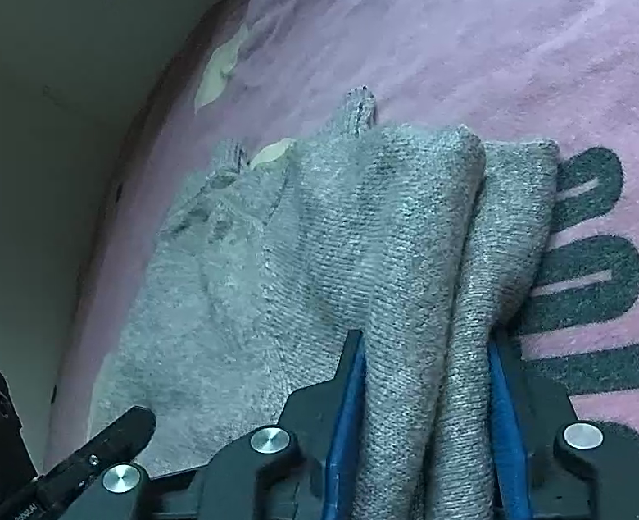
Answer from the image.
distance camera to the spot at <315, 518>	7 centimeters
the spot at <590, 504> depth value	6 centimeters
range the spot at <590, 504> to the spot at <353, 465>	5 centimeters
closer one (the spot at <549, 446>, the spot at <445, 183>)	the spot at <549, 446>
